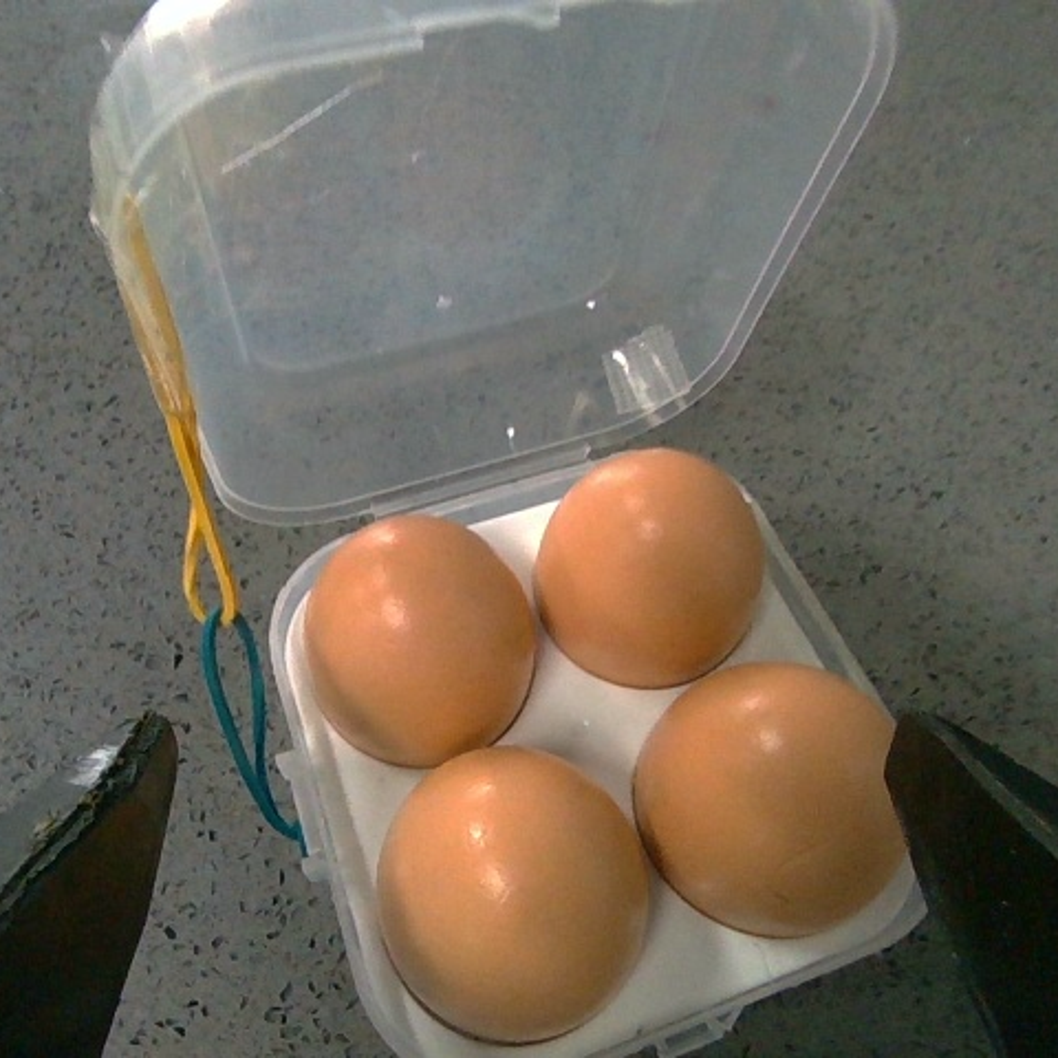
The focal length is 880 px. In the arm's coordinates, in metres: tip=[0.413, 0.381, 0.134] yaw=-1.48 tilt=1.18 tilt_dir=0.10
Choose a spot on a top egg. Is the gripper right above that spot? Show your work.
Top egg: at (422, 629)
Where the gripper would land: (501, 824)
Gap right in the image ≈ -0.012 m
Gap up in the image ≈ 0.032 m
Image right, in the arm's axes = (cos(yaw), sin(yaw)) = (cos(-1.48), sin(-1.48)) = (0.091, -0.996)
Image up, in the arm's axes = (-sin(yaw), cos(yaw)) = (0.996, 0.091)
Move = gap right · image right + gap up · image up = -0.012 · (0.091, -0.996) + 0.032 · (0.996, 0.091) = (0.031, 0.015) m
Target = tip + move = (0.413, 0.381) + (0.031, 0.015) = (0.444, 0.396) m
Length of the move = √(0.031² + 0.015²) = 0.034 m
Lined up (within 0.02 m)? 0.034 ≥ 0.02, so no
